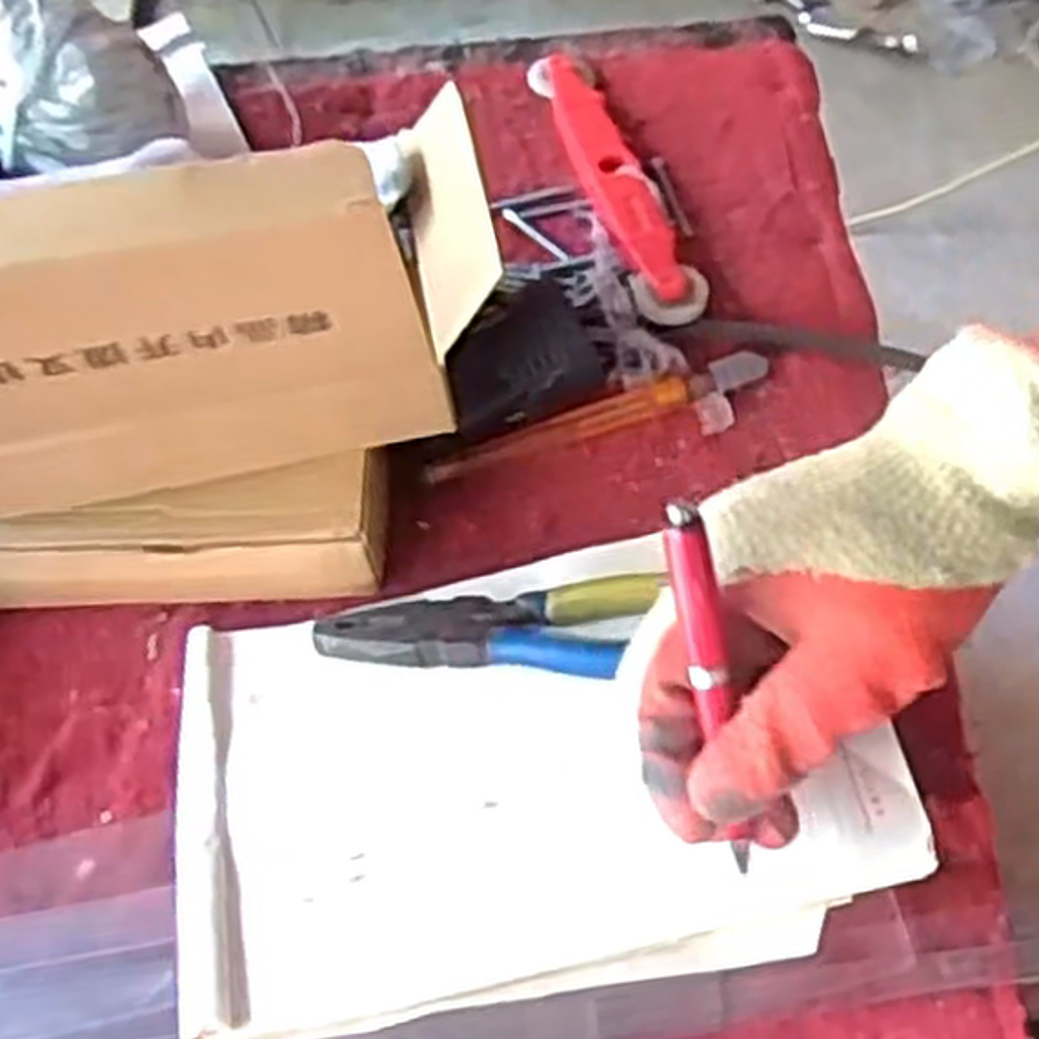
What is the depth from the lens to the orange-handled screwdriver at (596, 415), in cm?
57.4
